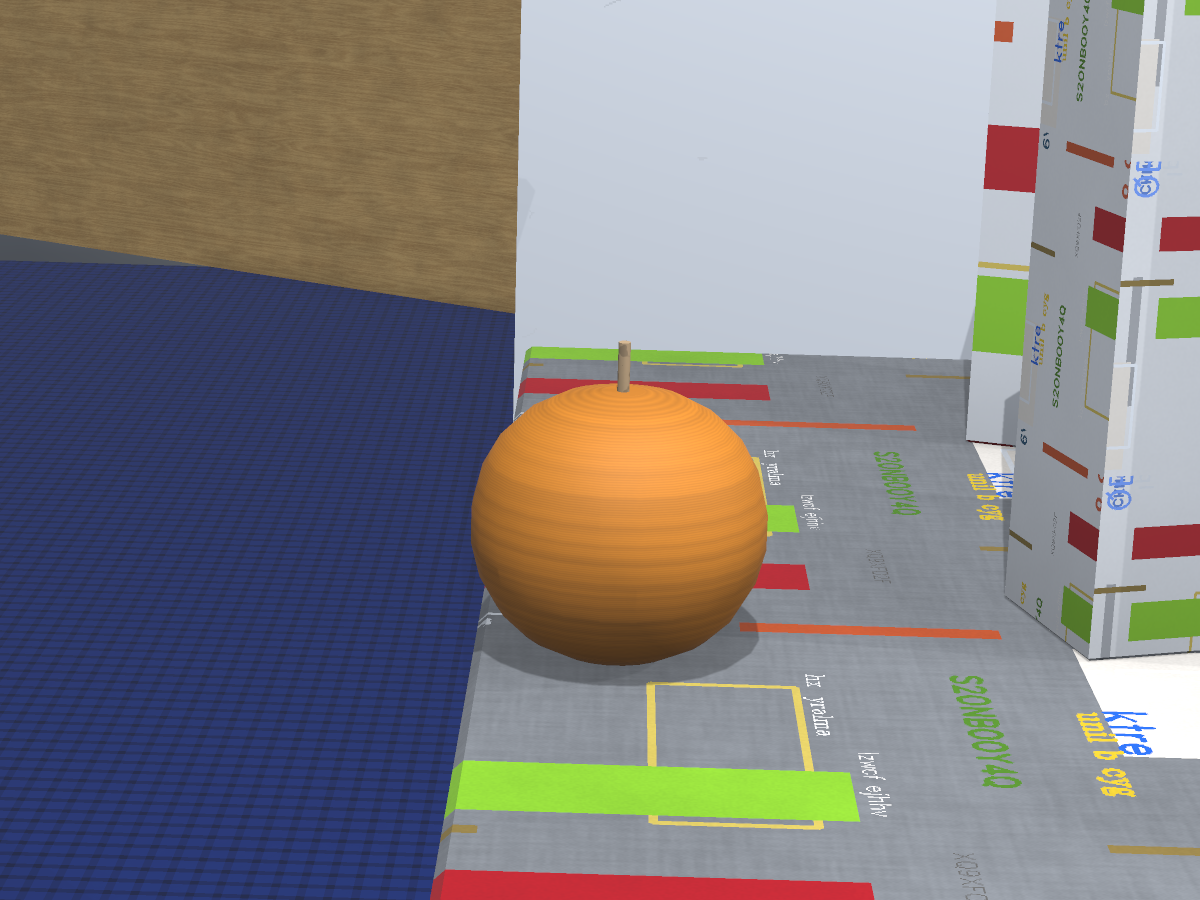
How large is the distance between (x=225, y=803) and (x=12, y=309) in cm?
228.2

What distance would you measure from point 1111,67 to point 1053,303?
5.5 cm

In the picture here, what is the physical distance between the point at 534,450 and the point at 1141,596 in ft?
0.436

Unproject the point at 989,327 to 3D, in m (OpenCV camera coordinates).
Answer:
(0.105, -0.033, 0.685)

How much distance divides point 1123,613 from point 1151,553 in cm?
1.4

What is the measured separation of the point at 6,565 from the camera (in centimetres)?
320.8

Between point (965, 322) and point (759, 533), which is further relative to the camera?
point (965, 322)

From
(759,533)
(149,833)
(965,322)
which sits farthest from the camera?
(149,833)

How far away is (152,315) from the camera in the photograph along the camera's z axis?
4.590m

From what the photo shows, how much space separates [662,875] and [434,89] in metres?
4.317

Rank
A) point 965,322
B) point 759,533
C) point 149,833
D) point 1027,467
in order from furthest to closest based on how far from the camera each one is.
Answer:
1. point 149,833
2. point 965,322
3. point 1027,467
4. point 759,533

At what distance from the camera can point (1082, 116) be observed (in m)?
0.520

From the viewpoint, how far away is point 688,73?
92.8cm

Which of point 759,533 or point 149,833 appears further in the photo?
point 149,833

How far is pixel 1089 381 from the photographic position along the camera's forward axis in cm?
52.3

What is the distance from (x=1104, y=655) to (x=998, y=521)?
0.098 m

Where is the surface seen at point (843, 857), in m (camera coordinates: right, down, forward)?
(0.042, 0.070, 0.433)

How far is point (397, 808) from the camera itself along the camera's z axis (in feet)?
8.261

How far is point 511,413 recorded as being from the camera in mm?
3998

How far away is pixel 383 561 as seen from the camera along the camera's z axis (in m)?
3.266

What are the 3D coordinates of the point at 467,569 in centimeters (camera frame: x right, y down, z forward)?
(-17.0, 15.3, 324.5)

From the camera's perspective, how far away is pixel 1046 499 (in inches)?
21.46

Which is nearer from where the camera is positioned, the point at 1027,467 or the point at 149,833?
the point at 1027,467
